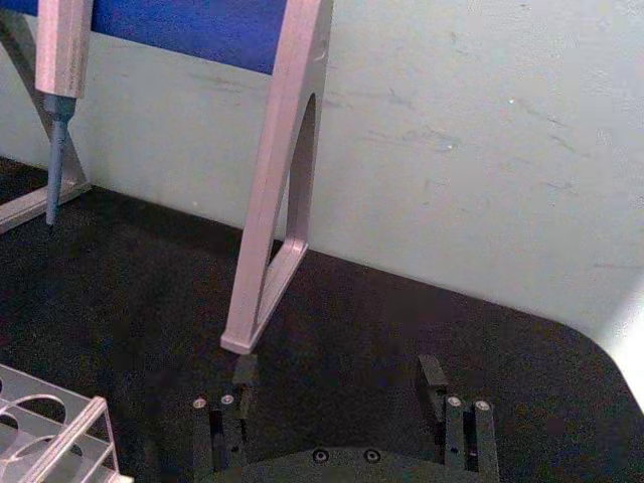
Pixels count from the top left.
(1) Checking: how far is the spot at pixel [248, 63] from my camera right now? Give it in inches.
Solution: about 10.2 inches
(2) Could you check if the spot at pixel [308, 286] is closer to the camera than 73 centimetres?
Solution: yes
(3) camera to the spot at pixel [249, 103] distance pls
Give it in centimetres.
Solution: about 40.7 centimetres
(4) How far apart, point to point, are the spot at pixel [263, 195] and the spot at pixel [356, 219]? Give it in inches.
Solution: about 7.0 inches
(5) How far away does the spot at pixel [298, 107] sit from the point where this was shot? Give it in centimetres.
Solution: about 25.9 centimetres
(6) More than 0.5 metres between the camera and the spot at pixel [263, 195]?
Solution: no
